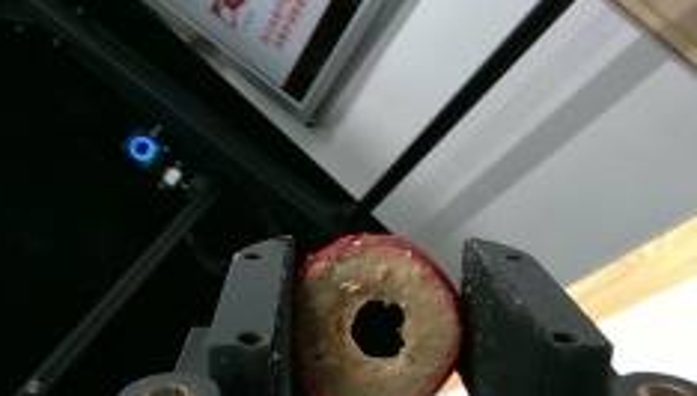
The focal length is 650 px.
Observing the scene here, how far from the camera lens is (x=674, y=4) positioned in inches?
53.14

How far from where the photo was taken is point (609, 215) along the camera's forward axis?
1628 mm

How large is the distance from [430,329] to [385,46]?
61.91 inches

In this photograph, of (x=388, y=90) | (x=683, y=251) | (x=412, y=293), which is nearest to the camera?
(x=412, y=293)

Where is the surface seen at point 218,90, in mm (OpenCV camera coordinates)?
(-303, -247, 1525)

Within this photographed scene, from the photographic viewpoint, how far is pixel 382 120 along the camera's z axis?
5.720ft

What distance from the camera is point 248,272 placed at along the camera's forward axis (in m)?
0.095

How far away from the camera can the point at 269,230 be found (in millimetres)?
1641

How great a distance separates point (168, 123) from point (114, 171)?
0.174m

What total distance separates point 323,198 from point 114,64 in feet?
1.890

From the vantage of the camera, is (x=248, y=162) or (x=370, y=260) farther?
(x=248, y=162)

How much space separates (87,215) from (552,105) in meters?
1.099

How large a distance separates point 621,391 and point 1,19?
172.6 centimetres

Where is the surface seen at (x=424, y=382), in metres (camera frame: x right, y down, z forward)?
(0.012, 0.031, 0.105)

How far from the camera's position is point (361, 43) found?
164.7cm

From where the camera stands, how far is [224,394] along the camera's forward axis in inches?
2.91

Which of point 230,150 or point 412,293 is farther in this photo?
point 230,150

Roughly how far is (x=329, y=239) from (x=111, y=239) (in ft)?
1.664

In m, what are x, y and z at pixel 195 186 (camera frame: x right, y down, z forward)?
(-0.386, -0.028, 1.619)

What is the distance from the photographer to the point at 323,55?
1702mm

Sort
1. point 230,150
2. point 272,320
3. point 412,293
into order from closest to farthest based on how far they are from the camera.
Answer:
point 272,320 → point 412,293 → point 230,150

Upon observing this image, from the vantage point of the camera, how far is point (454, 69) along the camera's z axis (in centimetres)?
159.0

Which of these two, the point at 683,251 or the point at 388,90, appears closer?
the point at 683,251
